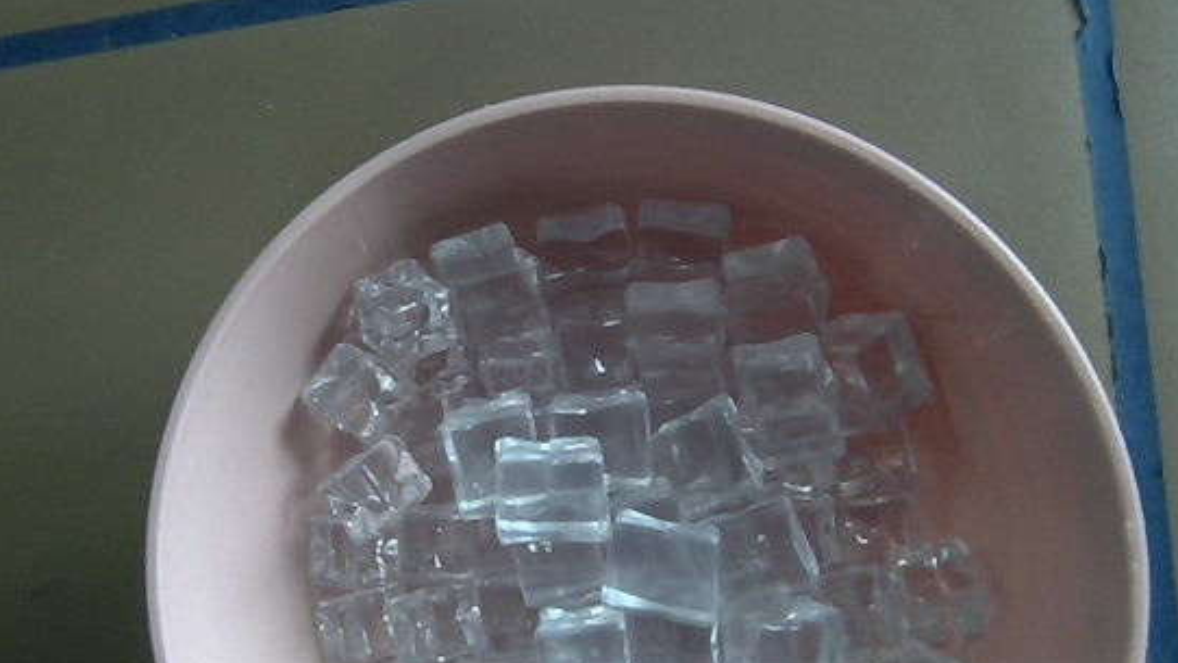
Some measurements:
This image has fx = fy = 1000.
Q: How broad is the ice near (x=659, y=568)? I need it in cm.
A: 3
